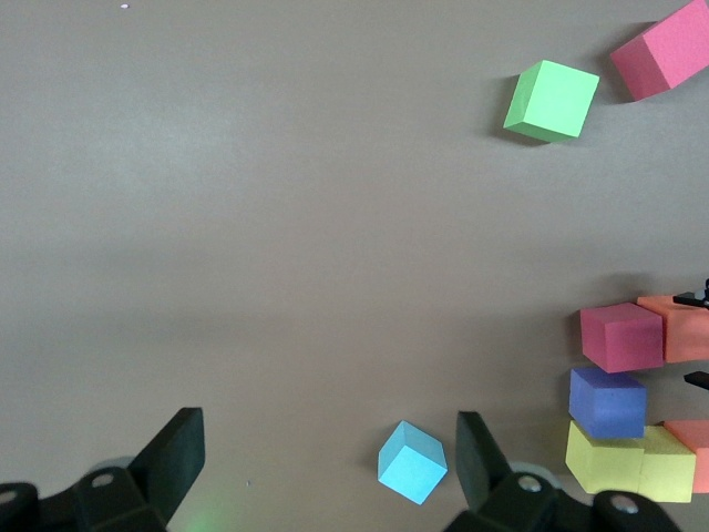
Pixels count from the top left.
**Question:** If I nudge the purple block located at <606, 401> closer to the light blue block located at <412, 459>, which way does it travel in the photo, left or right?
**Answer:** left

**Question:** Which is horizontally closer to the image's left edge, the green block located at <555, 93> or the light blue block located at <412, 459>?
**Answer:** the light blue block

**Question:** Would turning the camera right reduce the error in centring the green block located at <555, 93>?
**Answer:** yes

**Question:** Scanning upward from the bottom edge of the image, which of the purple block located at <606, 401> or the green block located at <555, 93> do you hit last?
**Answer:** the green block

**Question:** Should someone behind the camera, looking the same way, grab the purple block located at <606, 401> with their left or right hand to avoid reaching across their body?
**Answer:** right

